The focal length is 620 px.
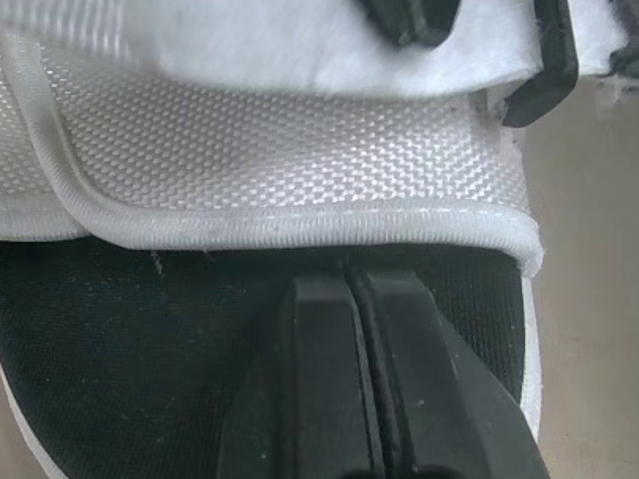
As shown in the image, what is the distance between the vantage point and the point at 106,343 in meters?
0.10

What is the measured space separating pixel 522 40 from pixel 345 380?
0.06 meters

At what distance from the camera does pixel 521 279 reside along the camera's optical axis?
0.353ft

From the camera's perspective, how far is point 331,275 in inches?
3.59

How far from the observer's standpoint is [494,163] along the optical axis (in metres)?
0.10

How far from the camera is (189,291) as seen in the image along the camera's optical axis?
0.10m

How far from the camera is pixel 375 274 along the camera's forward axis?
0.285ft

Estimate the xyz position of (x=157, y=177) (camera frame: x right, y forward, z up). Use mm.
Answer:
(-26, 99, 10)

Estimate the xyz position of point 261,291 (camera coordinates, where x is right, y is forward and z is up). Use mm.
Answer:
(-9, 100, -8)

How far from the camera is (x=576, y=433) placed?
0.397ft

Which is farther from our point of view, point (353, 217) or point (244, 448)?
point (353, 217)

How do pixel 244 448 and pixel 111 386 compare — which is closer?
pixel 244 448

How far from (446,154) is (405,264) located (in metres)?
0.02

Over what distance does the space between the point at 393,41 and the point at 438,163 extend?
0.02 metres

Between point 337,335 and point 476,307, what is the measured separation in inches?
1.54

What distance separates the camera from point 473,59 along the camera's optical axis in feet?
0.29

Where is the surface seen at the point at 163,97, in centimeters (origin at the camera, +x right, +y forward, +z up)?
(-2.8, 11.1, 2.5)

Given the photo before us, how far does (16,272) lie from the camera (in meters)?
0.11

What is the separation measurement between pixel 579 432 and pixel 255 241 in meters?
0.07

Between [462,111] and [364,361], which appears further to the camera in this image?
[462,111]

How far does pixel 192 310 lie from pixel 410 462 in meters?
0.05
